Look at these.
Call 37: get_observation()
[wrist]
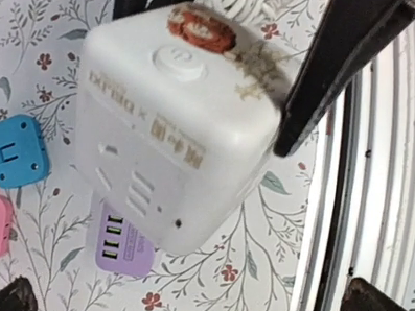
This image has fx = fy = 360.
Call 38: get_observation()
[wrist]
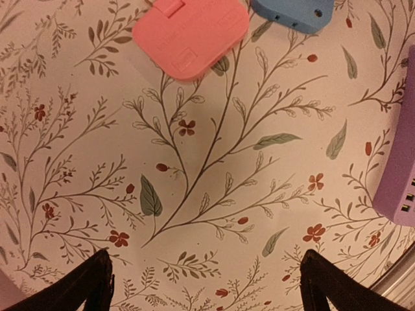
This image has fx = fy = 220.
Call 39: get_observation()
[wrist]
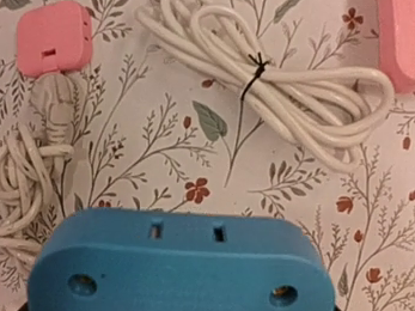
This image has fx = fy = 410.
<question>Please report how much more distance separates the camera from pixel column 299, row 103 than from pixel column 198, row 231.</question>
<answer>177 mm</answer>
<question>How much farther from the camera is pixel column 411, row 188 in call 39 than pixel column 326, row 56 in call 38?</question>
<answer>127 mm</answer>
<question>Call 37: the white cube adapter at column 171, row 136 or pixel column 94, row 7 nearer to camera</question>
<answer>The white cube adapter at column 171, row 136</answer>
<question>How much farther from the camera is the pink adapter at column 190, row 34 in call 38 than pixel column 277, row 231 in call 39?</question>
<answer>31 mm</answer>
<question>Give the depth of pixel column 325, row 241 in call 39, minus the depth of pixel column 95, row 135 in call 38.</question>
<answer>124 mm</answer>
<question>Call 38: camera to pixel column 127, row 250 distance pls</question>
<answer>169 mm</answer>
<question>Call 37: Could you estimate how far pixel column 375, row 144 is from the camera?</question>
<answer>339 mm</answer>
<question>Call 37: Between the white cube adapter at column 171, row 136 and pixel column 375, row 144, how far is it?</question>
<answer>312 mm</answer>
